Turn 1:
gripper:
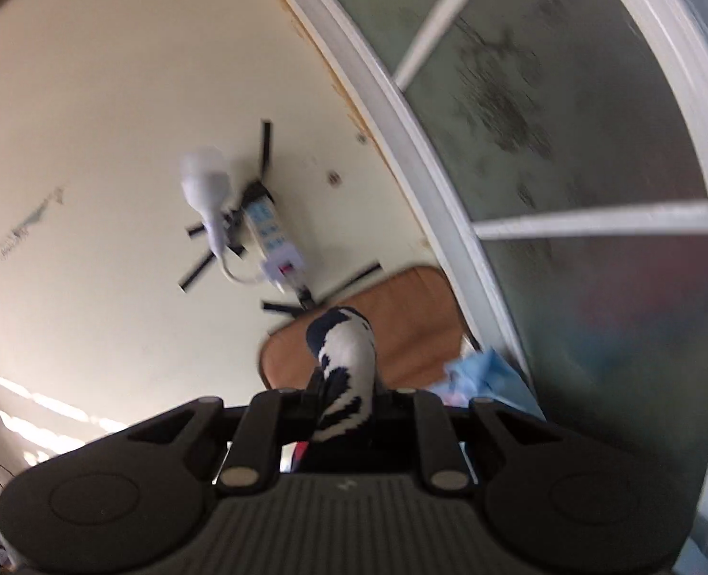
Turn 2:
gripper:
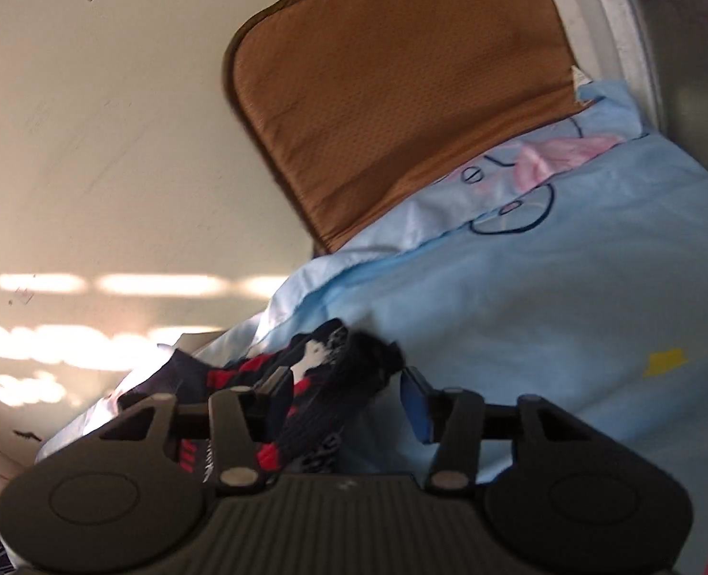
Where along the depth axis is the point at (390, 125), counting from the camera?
0.293 m

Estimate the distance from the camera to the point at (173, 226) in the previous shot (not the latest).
0.595 m

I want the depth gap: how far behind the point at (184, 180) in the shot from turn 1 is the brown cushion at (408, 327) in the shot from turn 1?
0.172 m

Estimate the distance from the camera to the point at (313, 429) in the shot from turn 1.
0.087 m

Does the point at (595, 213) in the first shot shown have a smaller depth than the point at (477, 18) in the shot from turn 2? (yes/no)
No

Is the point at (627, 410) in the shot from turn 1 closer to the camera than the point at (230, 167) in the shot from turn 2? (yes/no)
No

